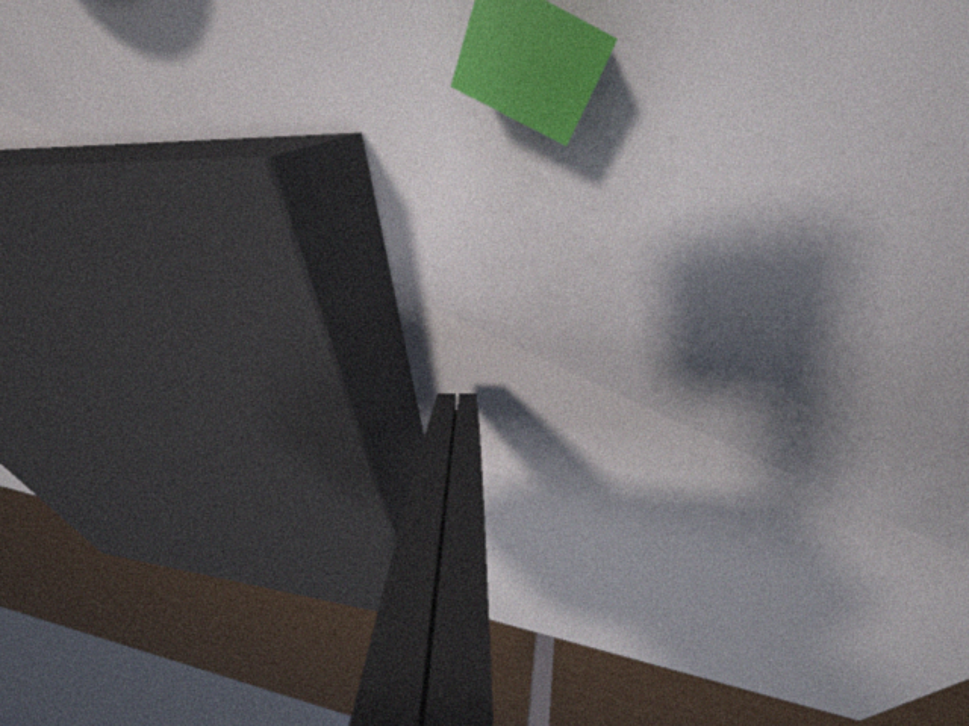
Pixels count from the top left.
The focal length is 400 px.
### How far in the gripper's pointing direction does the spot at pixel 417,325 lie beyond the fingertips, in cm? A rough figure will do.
2 centimetres forward.

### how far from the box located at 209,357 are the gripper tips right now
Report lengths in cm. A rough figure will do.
About 7 centimetres from the box located at 209,357.

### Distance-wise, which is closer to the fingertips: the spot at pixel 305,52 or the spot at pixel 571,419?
closer: the spot at pixel 571,419

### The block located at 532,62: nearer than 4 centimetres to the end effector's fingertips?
no

